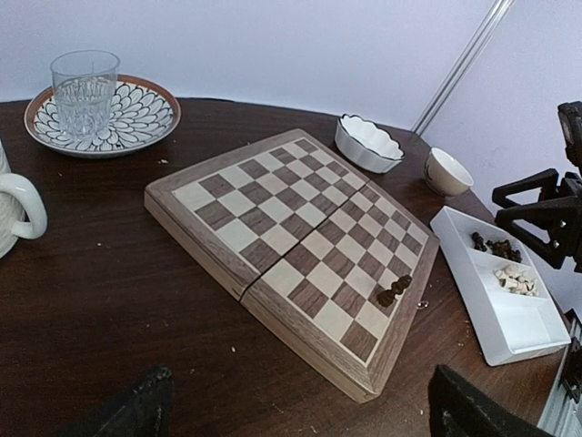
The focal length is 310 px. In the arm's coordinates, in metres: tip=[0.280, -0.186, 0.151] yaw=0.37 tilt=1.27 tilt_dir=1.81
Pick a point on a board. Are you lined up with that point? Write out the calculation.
Board: pixel (291, 246)
Going straight down, the gripper lands at: (227, 434)
Offset right in the image ≈ 0.033 m
Offset up in the image ≈ 0.174 m
Image right, in the arm's axes = (cos(yaw), sin(yaw)) = (cos(0.37), sin(0.37)) = (0.932, 0.362)
Image up, in the arm's axes = (-sin(yaw), cos(yaw)) = (-0.362, 0.932)
Move = offset right × image right + offset up × image up = 0.033 × (0.932, 0.362) + 0.174 × (-0.362, 0.932) = (-0.032, 0.174) m
Target = tip + move = (0.280, -0.186) + (-0.032, 0.174) = (0.248, -0.012) m
Distance to move = √((-0.032)² + 0.174²) = 0.177 m
Lined up (within 0.02 m)? 0.177 ≥ 0.02, so no
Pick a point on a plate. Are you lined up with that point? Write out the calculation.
Plate: pixel (145, 118)
Going straight down, the gripper lands at: (227, 434)
Offset right in the image ≈ -0.183 m
Offset up in the image ≈ 0.335 m
Image right, in the arm's axes = (cos(yaw), sin(yaw)) = (cos(0.37), sin(0.37)) = (0.932, 0.362)
Image up, in the arm's axes = (-sin(yaw), cos(yaw)) = (-0.362, 0.932)
Move = offset right × image right + offset up × image up = -0.183 × (0.932, 0.362) + 0.335 × (-0.362, 0.932) = (-0.292, 0.246) m
Target = tip + move = (0.280, -0.186) + (-0.292, 0.246) = (-0.012, 0.060) m
Distance to move = √((-0.292)² + 0.246²) = 0.382 m
Lined up (within 0.02 m)? 0.382 ≥ 0.02, so no
